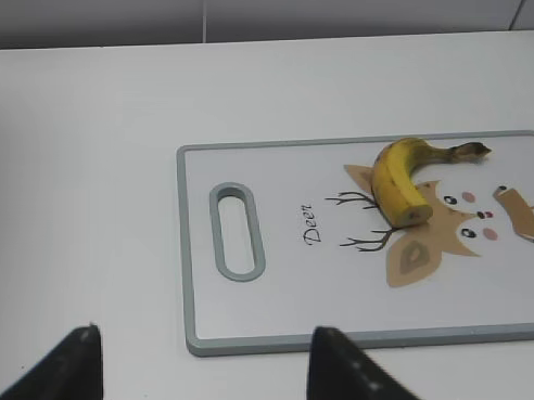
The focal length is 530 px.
The gripper's remaining advance to be level with the board at [279, 308] is 26 cm.
Relative to the gripper, the board at [279, 308] is on the right.
